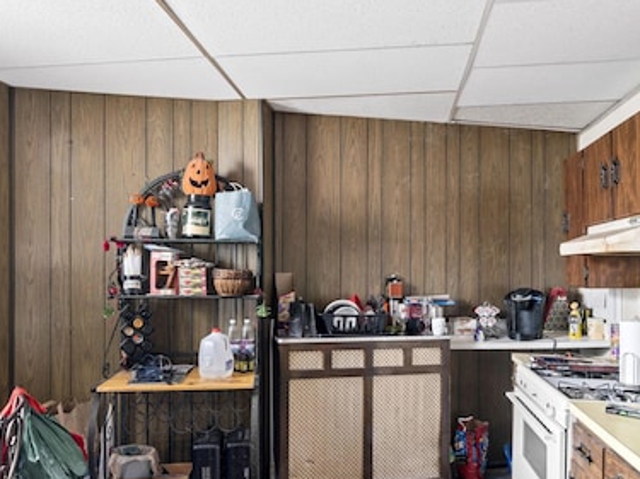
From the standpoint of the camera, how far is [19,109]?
3.00 meters

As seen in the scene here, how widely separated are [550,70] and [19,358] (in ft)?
10.5

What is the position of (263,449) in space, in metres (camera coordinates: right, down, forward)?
(-0.34, 1.28, 3.00)

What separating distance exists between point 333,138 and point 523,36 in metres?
1.51

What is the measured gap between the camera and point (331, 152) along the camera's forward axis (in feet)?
11.3

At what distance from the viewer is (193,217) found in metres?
2.78

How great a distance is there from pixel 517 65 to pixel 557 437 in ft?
5.47

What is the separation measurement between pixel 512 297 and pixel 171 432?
222cm

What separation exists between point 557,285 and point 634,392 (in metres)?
1.62

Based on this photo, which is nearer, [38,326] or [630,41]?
[630,41]

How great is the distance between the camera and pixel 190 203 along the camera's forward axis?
2929 mm

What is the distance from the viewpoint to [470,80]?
2.69 meters

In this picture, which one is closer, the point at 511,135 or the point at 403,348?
the point at 403,348

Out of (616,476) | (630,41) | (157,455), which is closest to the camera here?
(616,476)

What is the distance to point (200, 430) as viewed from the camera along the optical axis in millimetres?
2904

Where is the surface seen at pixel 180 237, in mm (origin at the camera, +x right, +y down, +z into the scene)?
(-765, 0, 2830)

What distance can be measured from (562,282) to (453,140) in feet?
4.03

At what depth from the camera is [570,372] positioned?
89.3 inches

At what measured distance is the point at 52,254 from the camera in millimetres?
2974

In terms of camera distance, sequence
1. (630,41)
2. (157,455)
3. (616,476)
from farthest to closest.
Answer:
(157,455)
(630,41)
(616,476)

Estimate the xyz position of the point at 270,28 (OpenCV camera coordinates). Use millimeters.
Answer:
(-198, -848, 2154)

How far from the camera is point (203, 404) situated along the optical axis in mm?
2942

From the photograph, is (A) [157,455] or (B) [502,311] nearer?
(A) [157,455]
